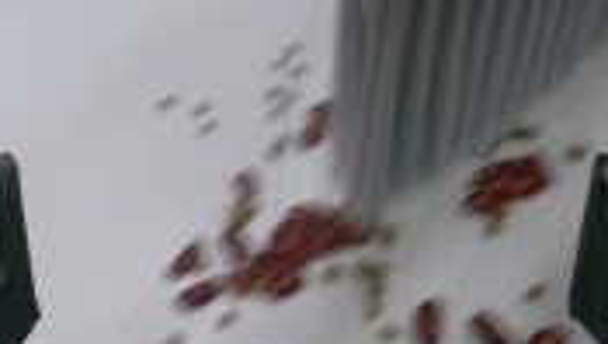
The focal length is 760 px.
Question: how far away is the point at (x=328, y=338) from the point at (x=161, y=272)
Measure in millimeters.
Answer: 70 mm

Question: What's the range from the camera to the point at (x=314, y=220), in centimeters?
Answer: 26.6 cm

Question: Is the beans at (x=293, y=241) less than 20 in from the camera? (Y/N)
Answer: Y

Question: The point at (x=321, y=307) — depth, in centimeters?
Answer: 24.2 cm

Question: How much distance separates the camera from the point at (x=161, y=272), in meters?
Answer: 0.267 m

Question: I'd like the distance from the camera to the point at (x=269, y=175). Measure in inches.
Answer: 11.4 in

